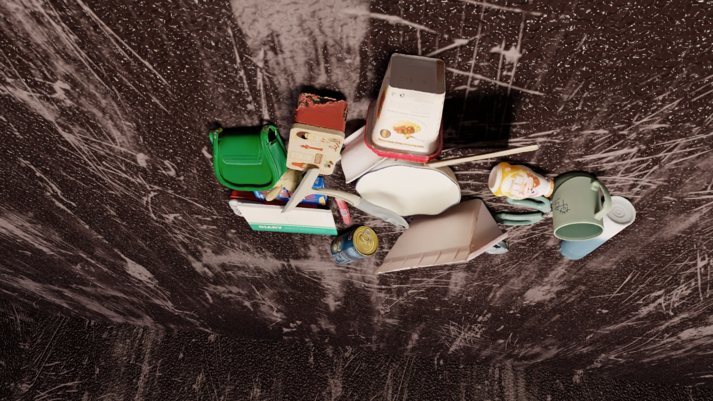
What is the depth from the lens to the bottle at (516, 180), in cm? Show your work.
Edge pixels: (488, 177), (553, 187)
Actual span parallel to the image plane ≈ 11.9 cm
Span in pixels = sqrt((553 - 488)^2 + (187 - 177)^2) = 66 px
Focal length ≈ 510 px
Distance = focal length * actual span / span in pixels = 510 * 11.9 / 66 = 92.0 cm
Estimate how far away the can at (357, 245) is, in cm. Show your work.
Edge pixels: (331, 254), (377, 236)
Actual span parallel to the image plane ≈ 12.4 cm
Span in pixels = sqrt((377 - 331)^2 + (254 - 236)^2) = 49 px
Distance = focal length * actual span / span in pixels = 510 * 12.4 / 49 = 129.1 cm
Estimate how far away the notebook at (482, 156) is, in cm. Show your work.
Edge pixels: (426, 165), (539, 147)
Actual span parallel to the image plane ≈ 17.7 cm
Span in pixels = sqrt((539 - 426)^2 + (165 - 147)^2) = 114 px
Distance = focal length * actual span / span in pixels = 510 * 17.7 / 114 = 79.2 cm
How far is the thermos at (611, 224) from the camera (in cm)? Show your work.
Edge pixels: (565, 258), (630, 201)
Actual span parallel to the image plane ≈ 18.0 cm
Span in pixels = sqrt((630 - 565)^2 + (258 - 201)^2) = 86 px
Distance = focal length * actual span / span in pixels = 510 * 18.0 / 86 = 106.7 cm
